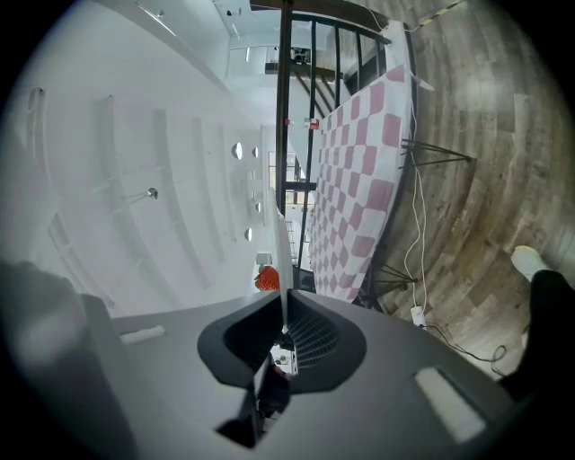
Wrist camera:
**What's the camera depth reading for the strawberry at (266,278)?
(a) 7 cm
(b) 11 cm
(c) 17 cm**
c

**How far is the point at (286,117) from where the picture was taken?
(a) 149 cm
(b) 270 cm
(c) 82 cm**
c

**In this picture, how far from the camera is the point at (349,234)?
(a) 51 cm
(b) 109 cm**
a

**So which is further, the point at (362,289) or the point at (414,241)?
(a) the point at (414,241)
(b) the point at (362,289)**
b

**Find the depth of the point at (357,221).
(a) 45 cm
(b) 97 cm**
a

